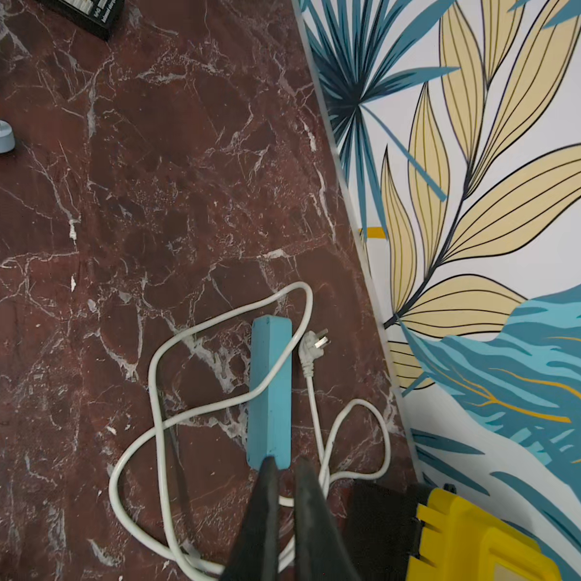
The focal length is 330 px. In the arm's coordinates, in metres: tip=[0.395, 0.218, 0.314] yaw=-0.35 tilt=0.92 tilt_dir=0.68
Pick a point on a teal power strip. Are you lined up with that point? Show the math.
Teal power strip: at (270, 408)
Where the gripper would land if lowered straight down: (121, 412)
Gap right in the picture ≈ 0.141 m
Gap up in the picture ≈ 0.004 m
Picture right, in the arm's axes = (cos(yaw), sin(yaw)) = (cos(-0.35), sin(-0.35)) = (0.939, -0.343)
Picture up, in the arm's axes = (-sin(yaw), cos(yaw)) = (0.343, 0.939)
Move = gap right × picture right + gap up × picture up = 0.141 × (0.939, -0.343) + 0.004 × (0.343, 0.939) = (0.134, -0.045) m
Target = tip + move = (0.395, 0.218) + (0.134, -0.045) = (0.529, 0.173) m
Length of the move = √(0.134² + (-0.045)²) = 0.141 m
Lined up (within 0.02 m)? 0.141 ≥ 0.02, so no
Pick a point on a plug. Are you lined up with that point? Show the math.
Plug: at (313, 344)
Where the gripper would land if lowered straight down: (121, 412)
Gap right in the picture ≈ 0.216 m
Gap up in the picture ≈ 0.077 m
Picture right, in the arm's axes = (cos(yaw), sin(yaw)) = (cos(-0.35), sin(-0.35)) = (0.939, -0.343)
Picture up, in the arm's axes = (-sin(yaw), cos(yaw)) = (0.343, 0.939)
Move = gap right × picture right + gap up × picture up = 0.216 × (0.939, -0.343) + 0.077 × (0.343, 0.939) = (0.229, -0.002) m
Target = tip + move = (0.395, 0.218) + (0.229, -0.002) = (0.624, 0.216) m
Length of the move = √(0.229² + (-0.002)²) = 0.229 m
Lined up (within 0.02 m)? 0.229 ≥ 0.02, so no
